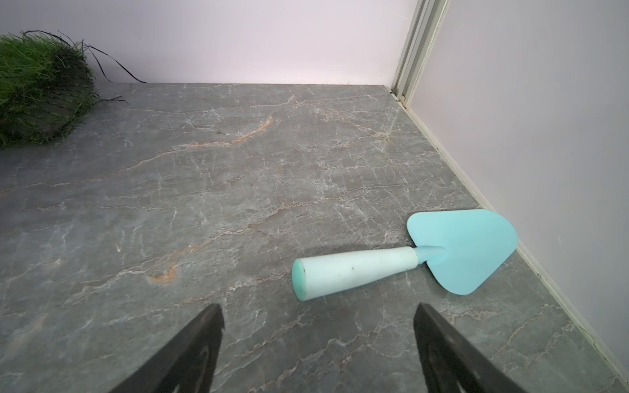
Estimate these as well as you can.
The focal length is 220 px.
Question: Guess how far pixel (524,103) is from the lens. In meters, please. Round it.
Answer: About 0.26 meters

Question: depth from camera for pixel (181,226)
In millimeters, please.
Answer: About 199 millimeters

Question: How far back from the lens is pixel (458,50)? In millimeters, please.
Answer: About 340 millimeters

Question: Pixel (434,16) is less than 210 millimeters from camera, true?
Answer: No

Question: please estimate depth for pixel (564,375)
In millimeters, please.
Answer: About 154 millimeters

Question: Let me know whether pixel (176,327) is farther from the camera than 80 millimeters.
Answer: Yes

